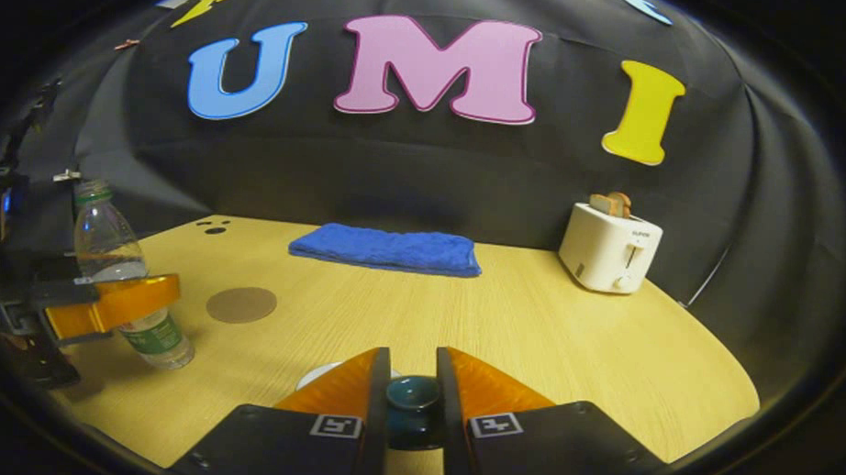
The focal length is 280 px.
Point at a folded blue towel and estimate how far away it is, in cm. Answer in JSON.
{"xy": [386, 249], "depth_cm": 49.7}
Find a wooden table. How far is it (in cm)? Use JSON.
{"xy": [556, 338], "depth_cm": 29.7}
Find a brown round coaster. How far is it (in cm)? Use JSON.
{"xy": [241, 304], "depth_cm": 31.1}
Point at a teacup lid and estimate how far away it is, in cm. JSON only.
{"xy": [415, 403], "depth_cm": 9.9}
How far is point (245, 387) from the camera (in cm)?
18.9
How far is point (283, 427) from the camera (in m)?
0.06
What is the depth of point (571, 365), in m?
0.25
